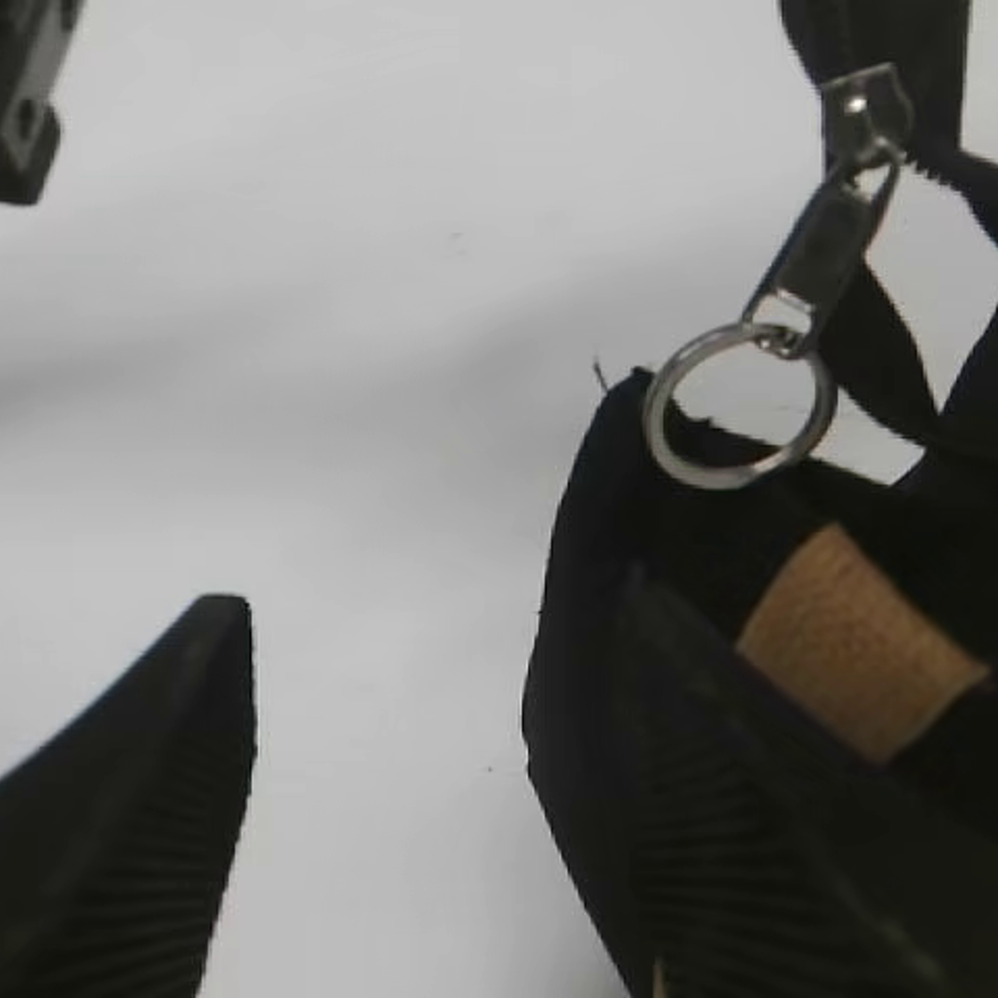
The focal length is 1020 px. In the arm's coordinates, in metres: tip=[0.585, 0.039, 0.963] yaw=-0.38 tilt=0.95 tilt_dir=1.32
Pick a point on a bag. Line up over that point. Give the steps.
Bag: at (782, 718)
Where the gripper would land: (542, 886)
Offset right in the image ≈ 0.034 m
Offset up in the image ≈ -0.013 m, ignoring height (the point only appears above the landing spot because of the viewpoint)
Image right, in the arm's axes = (cos(yaw), sin(yaw)) = (cos(-0.38), sin(-0.38)) = (0.929, -0.371)
Image up, in the arm's axes = (-sin(yaw), cos(yaw)) = (0.371, 0.929)
Move = offset right × image right + offset up × image up = 0.034 × (0.929, -0.371) + (-0.013) × (0.371, 0.929) = (0.027, -0.025) m
New position = tip + move = (0.585, 0.039) + (0.027, -0.025) = (0.612, 0.014) m
Distance to move = √(0.027² + (-0.025)²) = 0.037 m
Lined up before moving (within 0.02 m)? 0.037 ≥ 0.02, so no
